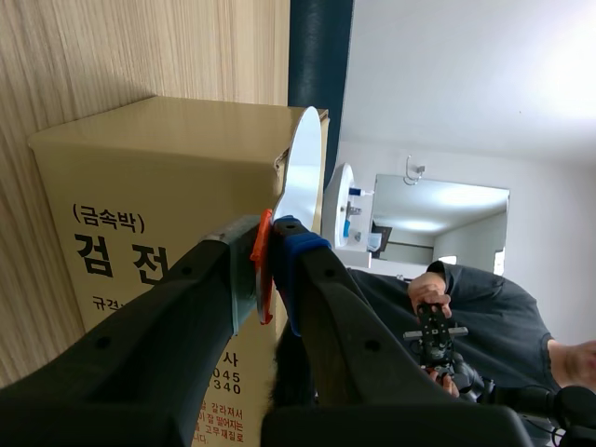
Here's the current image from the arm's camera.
How far does the camera sit from the point at (532, 381)? In centimeters, please. Round it. Answer: roughly 96 cm
At what distance from the camera does the point at (401, 20) appear? In centimeters, please. Round it. Answer: roughly 158 cm
Straight-line distance, the point at (532, 381) to the point at (551, 78)? In centimeters, please. Round it. Answer: roughly 151 cm
Could you work out the distance between the point at (554, 154) and the point at (35, 161)? In centimeters, please. Round it. Answer: roughly 306 cm
What is the true 3D distance from the point at (516, 334) to the point at (401, 20)? In centimeters, please. Round it. Answer: roughly 133 cm
Tell me how far into the scene the point at (554, 154) sits, measured from the camera. In centimeters, please. Round it. Answer: roughly 253 cm
depth from camera for the point at (333, 384)
In centimeters, please. Round it. Answer: roughly 7 cm
Distance of the point at (35, 161) from the lens? In centimeters, please. Round it. Answer: roughly 14 cm
